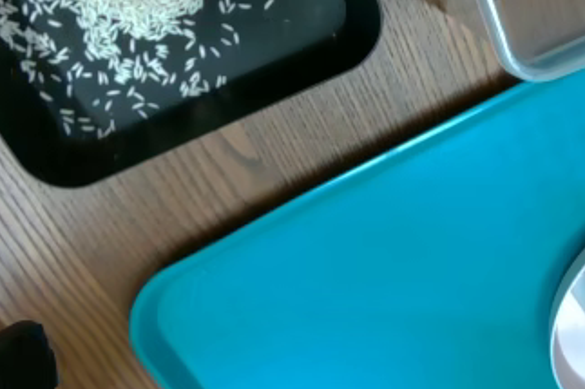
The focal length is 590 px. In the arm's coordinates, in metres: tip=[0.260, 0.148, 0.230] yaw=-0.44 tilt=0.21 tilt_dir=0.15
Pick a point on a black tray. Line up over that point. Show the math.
Black tray: pixel (288, 56)
Going straight down, the gripper lands at: (257, 63)
Offset right in the picture ≈ 0.017 m
Offset up in the picture ≈ 0.004 m
Picture right, in the arm's axes = (cos(yaw), sin(yaw)) = (cos(-0.44), sin(-0.44)) = (0.905, -0.426)
Picture up, in the arm's axes = (-sin(yaw), cos(yaw)) = (0.426, 0.905)
Move = offset right × picture right + offset up × picture up = 0.017 × (0.905, -0.426) + 0.004 × (0.426, 0.905) = (0.017, -0.004) m
New position = tip + move = (0.260, 0.148) + (0.017, -0.004) = (0.277, 0.144) m
Distance to move = √(0.017² + (-0.004)²) = 0.017 m
Lined up to begin with (within 0.02 m)? 0.017 < 0.02, so yes
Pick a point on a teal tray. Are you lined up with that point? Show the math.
Teal tray: pixel (341, 335)
Going straight down, the gripper lands at: (257, 63)
Offset right in the picture ≈ 0.050 m
Offset up in the picture ≈ -0.181 m
Picture right, in the arm's axes = (cos(yaw), sin(yaw)) = (cos(-0.44), sin(-0.44)) = (0.905, -0.426)
Picture up, in the arm's axes = (-sin(yaw), cos(yaw)) = (0.426, 0.905)
Move = offset right × picture right + offset up × picture up = 0.050 × (0.905, -0.426) + (-0.181) × (0.426, 0.905) = (-0.032, -0.185) m
New position = tip + move = (0.260, 0.148) + (-0.032, -0.185) = (0.228, -0.037) m
Distance to move = √((-0.032)² + (-0.185)²) = 0.188 m
Lined up (within 0.02 m)? 0.188 ≥ 0.02, so no
